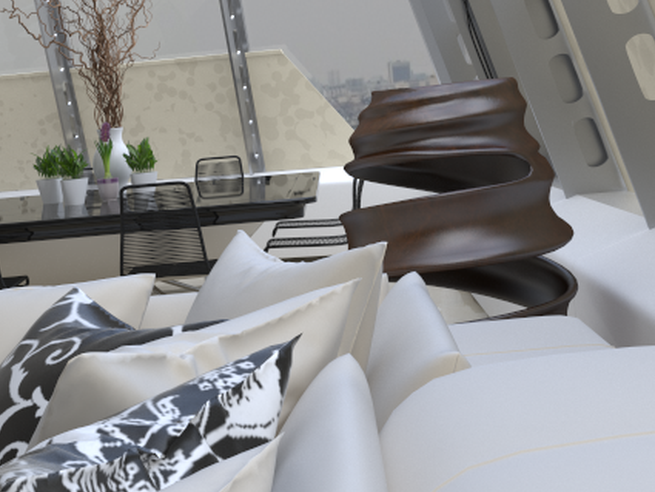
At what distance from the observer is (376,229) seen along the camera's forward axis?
3577 millimetres

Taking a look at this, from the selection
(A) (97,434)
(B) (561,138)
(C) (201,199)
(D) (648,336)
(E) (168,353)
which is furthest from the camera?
(C) (201,199)

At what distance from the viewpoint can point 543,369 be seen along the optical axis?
1.67m

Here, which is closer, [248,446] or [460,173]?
[248,446]

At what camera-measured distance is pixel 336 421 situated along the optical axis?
1.44 m

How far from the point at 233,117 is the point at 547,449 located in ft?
32.9

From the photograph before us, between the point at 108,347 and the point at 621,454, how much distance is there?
0.96m

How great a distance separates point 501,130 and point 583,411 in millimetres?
2186

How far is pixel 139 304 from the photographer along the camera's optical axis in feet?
8.39

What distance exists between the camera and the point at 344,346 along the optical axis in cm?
209

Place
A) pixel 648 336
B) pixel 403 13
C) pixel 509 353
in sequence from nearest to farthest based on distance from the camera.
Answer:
pixel 509 353, pixel 648 336, pixel 403 13

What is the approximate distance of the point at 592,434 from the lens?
4.48 feet

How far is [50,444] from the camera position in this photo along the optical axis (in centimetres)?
125

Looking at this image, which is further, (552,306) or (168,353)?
(552,306)

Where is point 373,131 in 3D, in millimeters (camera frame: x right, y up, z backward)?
(122, 300, -3579)

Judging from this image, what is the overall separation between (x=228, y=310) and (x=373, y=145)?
1457 millimetres

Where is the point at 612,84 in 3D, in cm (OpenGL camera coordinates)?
(91, 52, -434)

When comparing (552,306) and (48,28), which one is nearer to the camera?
(552,306)

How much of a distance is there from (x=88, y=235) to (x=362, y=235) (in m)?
3.61

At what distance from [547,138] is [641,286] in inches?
91.3

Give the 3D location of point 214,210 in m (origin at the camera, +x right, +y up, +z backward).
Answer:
(-0.57, 0.18, -6.91)

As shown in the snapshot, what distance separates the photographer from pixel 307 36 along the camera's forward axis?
10.9 meters

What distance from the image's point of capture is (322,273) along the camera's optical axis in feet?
6.96
